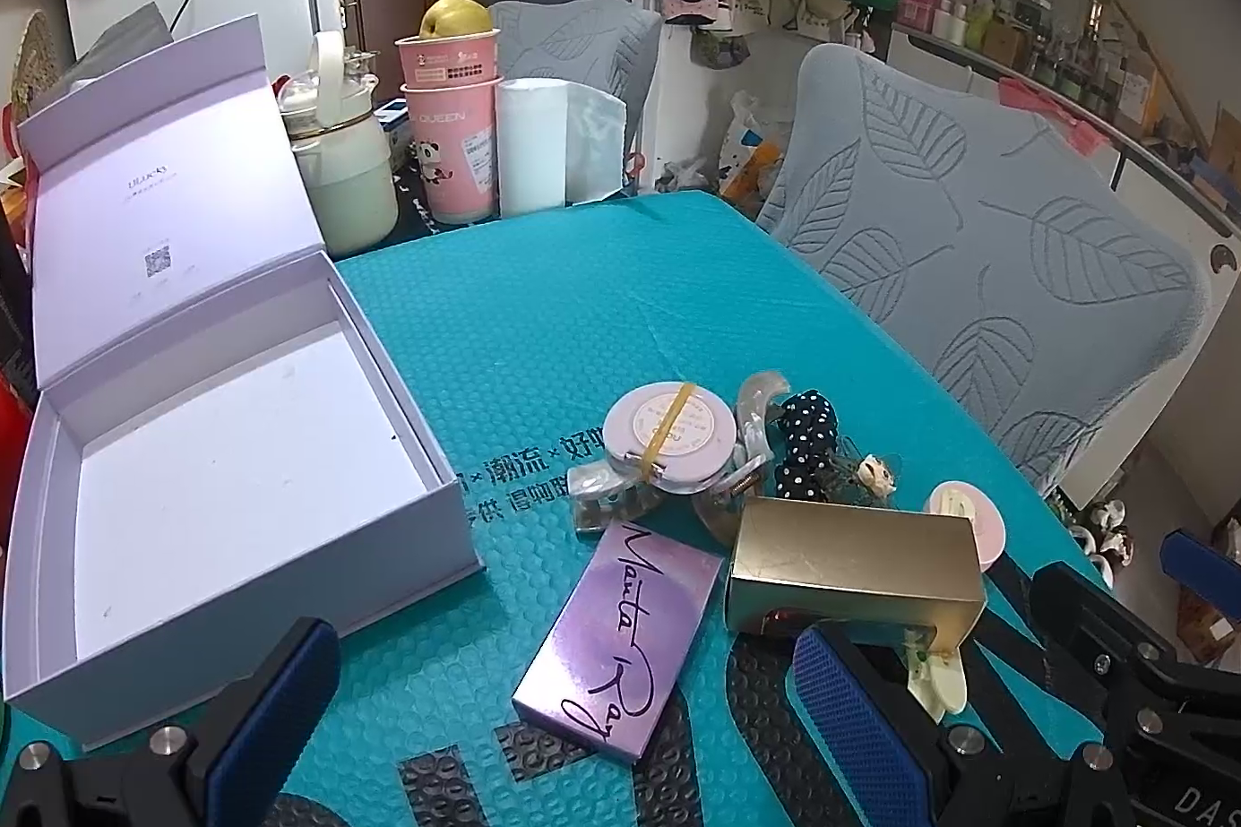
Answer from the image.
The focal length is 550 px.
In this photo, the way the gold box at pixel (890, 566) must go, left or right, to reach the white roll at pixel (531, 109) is left.
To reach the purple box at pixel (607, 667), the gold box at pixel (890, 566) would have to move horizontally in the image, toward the left.
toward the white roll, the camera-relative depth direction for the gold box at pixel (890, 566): farther
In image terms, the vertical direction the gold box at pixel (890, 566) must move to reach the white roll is up.
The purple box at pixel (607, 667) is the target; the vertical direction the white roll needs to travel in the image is down.
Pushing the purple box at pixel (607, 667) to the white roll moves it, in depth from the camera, farther
